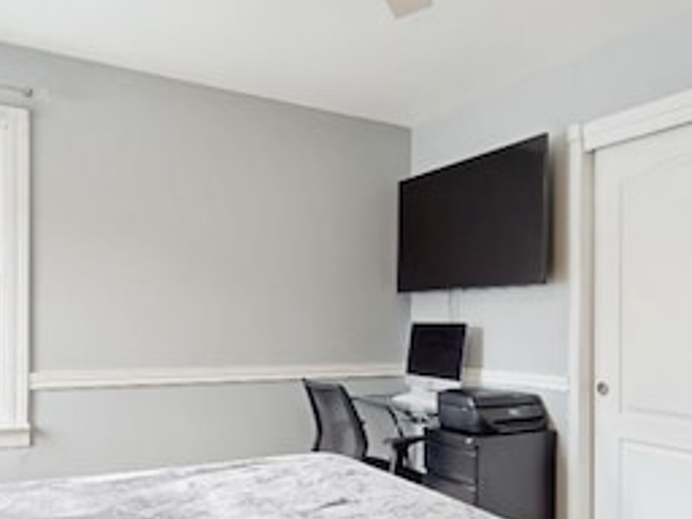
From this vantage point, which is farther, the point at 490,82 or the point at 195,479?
the point at 490,82

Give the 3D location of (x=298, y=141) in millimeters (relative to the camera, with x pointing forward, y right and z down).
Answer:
(4041, -269, -686)

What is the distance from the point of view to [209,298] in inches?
145

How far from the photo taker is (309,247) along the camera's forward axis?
13.2 ft

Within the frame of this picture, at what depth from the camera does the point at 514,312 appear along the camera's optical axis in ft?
11.5

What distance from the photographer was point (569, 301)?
3180 mm

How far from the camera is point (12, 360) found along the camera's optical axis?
322 centimetres

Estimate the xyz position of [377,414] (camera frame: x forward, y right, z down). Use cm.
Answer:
(411, 21, 100)

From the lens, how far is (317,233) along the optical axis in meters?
4.06

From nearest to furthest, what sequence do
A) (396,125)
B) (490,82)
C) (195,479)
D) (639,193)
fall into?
(195,479), (639,193), (490,82), (396,125)

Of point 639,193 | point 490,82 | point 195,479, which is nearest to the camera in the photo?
point 195,479

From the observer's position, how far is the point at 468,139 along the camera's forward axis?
3.93 metres

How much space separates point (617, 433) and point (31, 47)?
11.0 feet

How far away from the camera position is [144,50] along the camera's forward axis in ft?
10.9

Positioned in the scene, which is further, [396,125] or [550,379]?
[396,125]

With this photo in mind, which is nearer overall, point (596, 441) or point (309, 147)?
point (596, 441)

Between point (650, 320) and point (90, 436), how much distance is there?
109 inches

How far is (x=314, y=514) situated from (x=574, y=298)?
197 centimetres

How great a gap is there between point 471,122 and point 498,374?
1478 mm

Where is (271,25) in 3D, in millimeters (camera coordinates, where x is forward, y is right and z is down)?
(3022, -316, -1015)

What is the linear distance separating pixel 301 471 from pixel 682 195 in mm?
1954

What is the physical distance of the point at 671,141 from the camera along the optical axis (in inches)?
110

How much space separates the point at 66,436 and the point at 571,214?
2.72 metres
